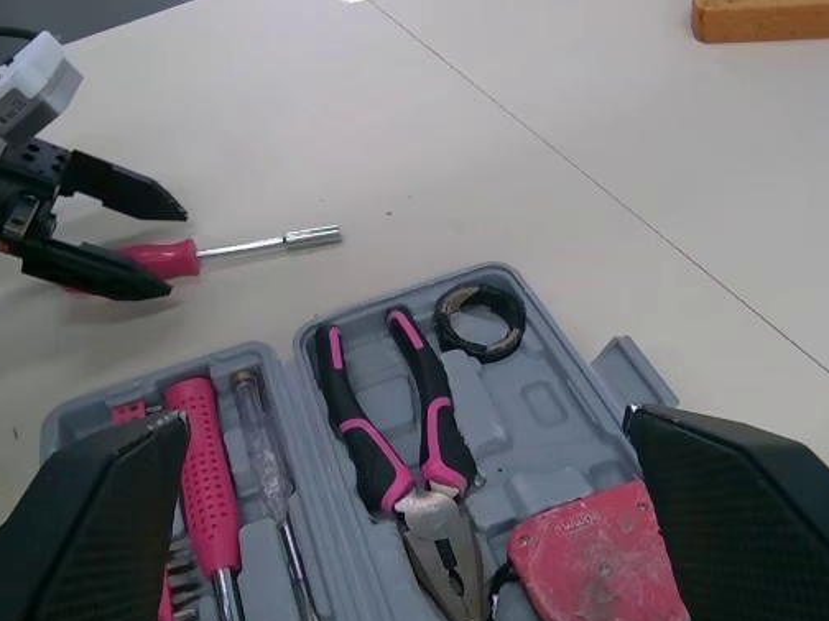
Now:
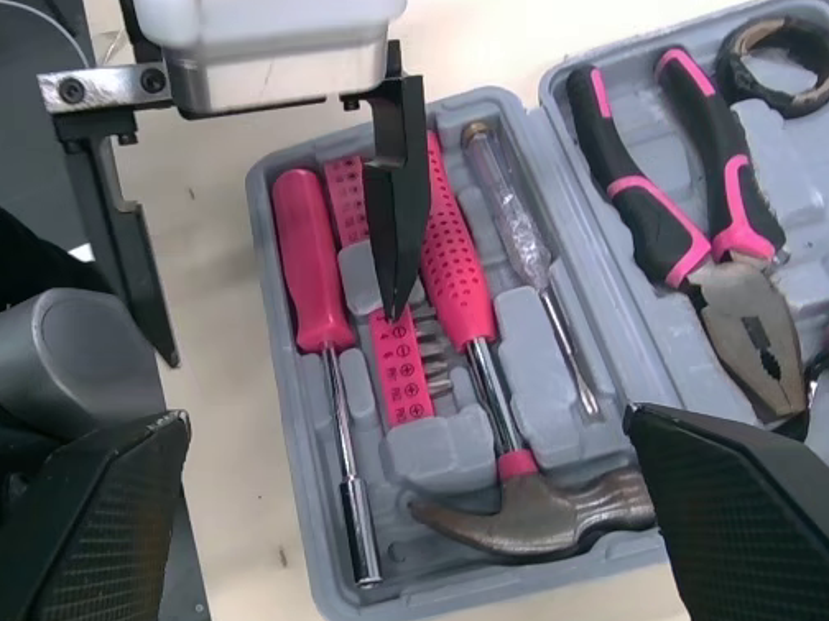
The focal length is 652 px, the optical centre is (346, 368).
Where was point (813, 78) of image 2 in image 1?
[506, 329]
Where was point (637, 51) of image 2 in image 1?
[372, 310]
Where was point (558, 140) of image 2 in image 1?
[304, 387]
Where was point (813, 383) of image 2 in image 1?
[495, 596]
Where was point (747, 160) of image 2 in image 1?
[448, 401]
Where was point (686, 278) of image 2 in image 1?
[393, 507]
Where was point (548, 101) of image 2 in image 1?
[299, 353]
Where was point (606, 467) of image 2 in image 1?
out of view
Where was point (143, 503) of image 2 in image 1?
on the gripper
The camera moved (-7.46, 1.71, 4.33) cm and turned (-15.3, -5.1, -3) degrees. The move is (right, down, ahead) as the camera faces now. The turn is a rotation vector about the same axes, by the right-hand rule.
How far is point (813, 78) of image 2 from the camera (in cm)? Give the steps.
In image 1: (506, 329)
Lens distortion: small
Without the rotation = (506, 329) rotated by (15.3, 5.1, 3) degrees = (587, 154)
Parallax in x = 587 - 813 = -226 px
Pixels from centre = 587 - 346 = 241 px
Depth = (focal length × move right - pixels from centre × move ahead) / parallax = (652 × (-7.46) - 241 × 4.33) / (-226) = (-4863.92 - 1043.53) / (-226) = -5907.45 / (-226) = 26.1 cm
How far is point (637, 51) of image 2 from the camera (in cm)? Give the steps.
In image 1: (372, 310)
Lens distortion: small
Without the rotation = (372, 310) rotated by (15.3, 5.1, 3) degrees = (442, 128)
Parallax in x = 442 - 637 = -195 px
Pixels from centre = 442 - 346 = 96 px
Depth = (focal length × move right - pixels from centre × move ahead) / parallax = (652 × (-7.46) - 96 × 4.33) / (-195) = (-4863.92 - 415.68) / (-195) = -5279.6 / (-195) = 27.1 cm
